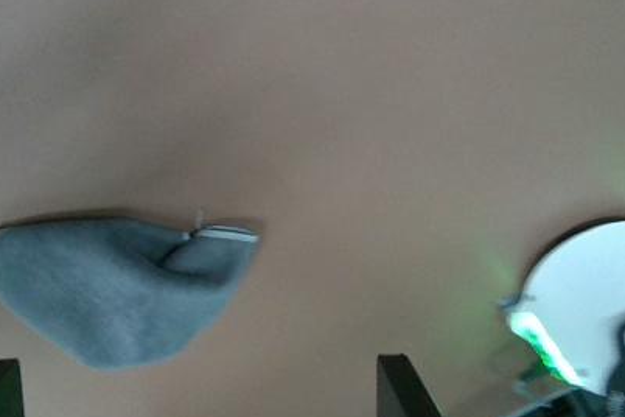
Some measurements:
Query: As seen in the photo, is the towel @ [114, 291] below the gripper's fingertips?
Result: No.
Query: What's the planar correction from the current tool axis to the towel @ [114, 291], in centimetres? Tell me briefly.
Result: Go 8.8 centimetres to the left and 9.4 centimetres down.
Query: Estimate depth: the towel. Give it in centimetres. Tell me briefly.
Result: 48.0 centimetres from the camera.
